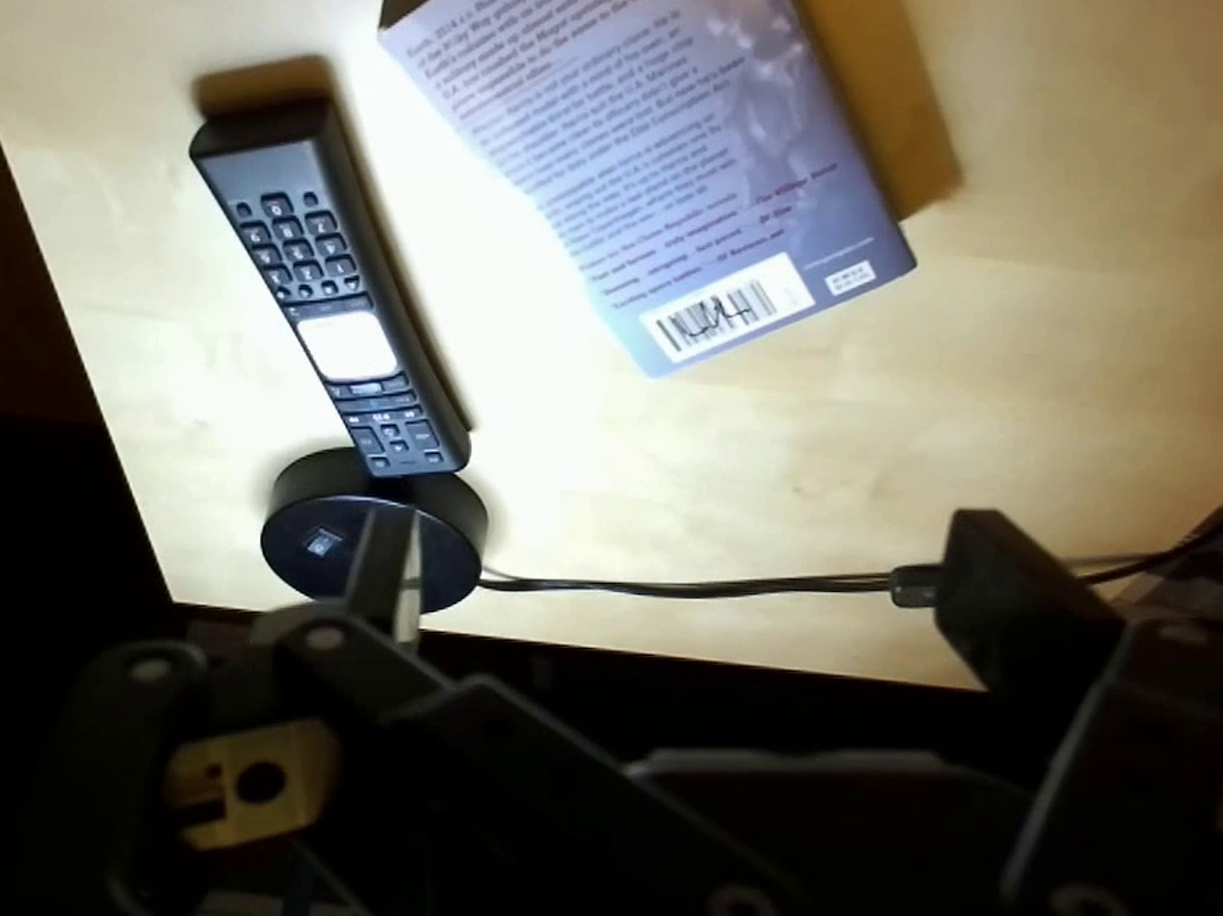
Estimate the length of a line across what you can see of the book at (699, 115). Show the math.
Physical span ≈ 9.3 cm
Opposite edges: (527, 198), (817, 59)
Apparent span = √((817 - 527)² + (198 - 59)²) = 322 px
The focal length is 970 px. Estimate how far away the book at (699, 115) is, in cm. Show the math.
Depth = focal length × physical span / apparent span = 970 × 9.3 / 322 = 28.0 cm
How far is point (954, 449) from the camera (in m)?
0.44
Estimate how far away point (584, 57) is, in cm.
27.4
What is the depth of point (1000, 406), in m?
0.42
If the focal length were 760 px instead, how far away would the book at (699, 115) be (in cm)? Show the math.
Depth = focal length × physical span / apparent span = 760 × 9.3 / 322 = 22.0 cm
